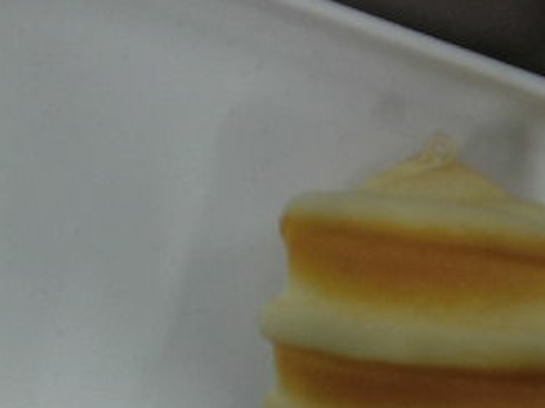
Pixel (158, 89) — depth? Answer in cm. Around 16.2 cm.
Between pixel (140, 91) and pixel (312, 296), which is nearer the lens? Pixel (312, 296).
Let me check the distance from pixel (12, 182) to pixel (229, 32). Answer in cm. Around 5.5 cm.
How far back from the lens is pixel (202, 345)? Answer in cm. Around 17.1 cm.
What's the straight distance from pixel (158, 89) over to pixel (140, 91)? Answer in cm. Around 0.4 cm.
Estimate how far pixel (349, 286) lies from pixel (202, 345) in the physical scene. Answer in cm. Around 5.9 cm.
